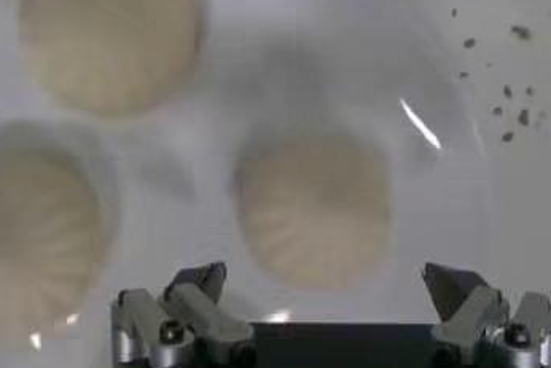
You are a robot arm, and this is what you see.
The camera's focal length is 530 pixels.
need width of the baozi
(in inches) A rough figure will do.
Somewhere near 3 inches.
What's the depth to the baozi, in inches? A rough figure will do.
That's 11 inches.
